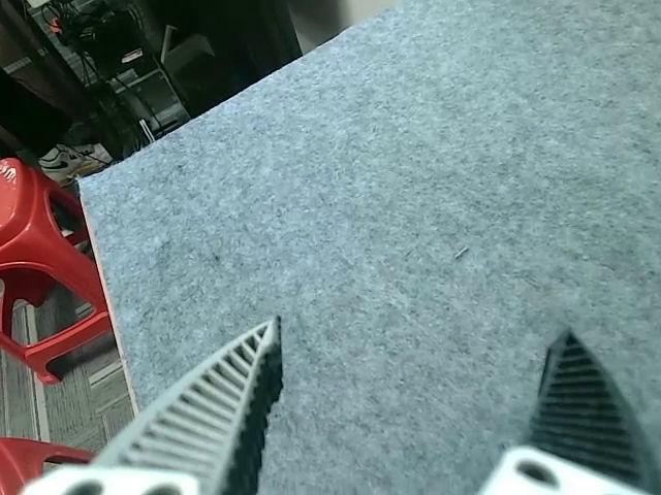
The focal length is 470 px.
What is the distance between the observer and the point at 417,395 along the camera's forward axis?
0.737 ft

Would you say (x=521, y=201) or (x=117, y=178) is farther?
(x=117, y=178)

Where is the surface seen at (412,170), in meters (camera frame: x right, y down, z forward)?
(0.055, -0.051, 0.306)

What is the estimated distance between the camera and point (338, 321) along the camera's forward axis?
25.9 cm

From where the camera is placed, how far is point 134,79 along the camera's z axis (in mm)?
1345

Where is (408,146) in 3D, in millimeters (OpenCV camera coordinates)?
(55, -69, 319)

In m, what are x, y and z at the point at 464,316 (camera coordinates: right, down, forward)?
(0.070, 0.035, 0.241)

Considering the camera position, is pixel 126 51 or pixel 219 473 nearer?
pixel 219 473

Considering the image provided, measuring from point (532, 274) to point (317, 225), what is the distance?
0.131 meters

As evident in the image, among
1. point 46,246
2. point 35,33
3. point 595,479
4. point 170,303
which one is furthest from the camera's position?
point 35,33

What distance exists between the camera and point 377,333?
0.249m

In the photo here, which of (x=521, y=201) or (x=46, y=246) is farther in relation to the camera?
(x=46, y=246)

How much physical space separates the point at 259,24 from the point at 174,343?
36.27 inches

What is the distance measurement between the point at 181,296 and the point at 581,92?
0.956 ft

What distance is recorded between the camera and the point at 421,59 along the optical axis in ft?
1.213

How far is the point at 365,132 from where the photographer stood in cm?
33.9

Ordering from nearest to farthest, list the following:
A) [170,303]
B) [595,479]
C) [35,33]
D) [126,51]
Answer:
1. [595,479]
2. [170,303]
3. [35,33]
4. [126,51]

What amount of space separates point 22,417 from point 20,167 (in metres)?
0.595

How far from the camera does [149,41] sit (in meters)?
1.330

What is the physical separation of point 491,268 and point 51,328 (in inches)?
52.48

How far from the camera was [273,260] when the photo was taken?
29.6 cm

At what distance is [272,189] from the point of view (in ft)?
1.089

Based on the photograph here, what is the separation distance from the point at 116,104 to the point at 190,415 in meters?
1.465
